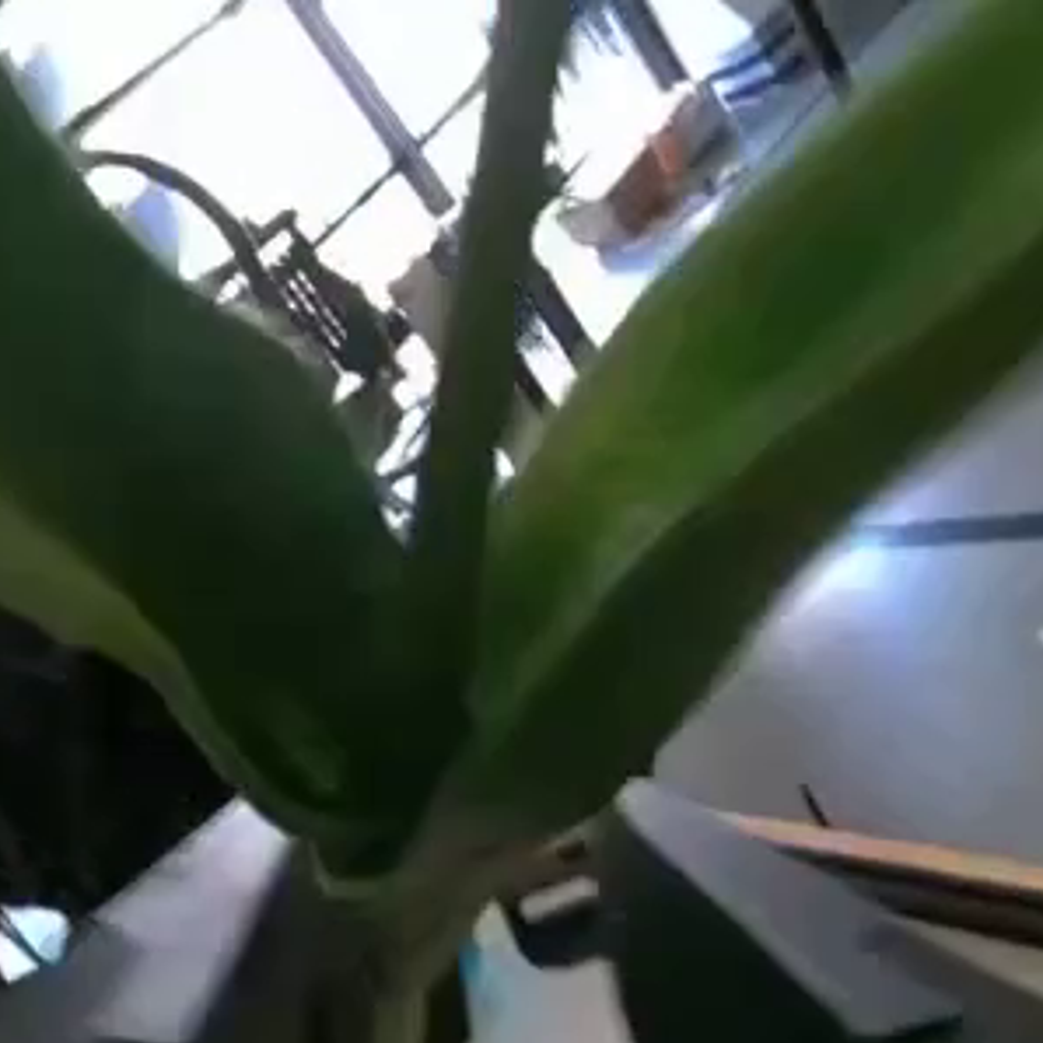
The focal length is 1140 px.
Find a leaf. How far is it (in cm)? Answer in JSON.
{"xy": [817, 348], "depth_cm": 7.9}
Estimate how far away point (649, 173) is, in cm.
432.9
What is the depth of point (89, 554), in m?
0.087
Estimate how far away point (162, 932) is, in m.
0.072
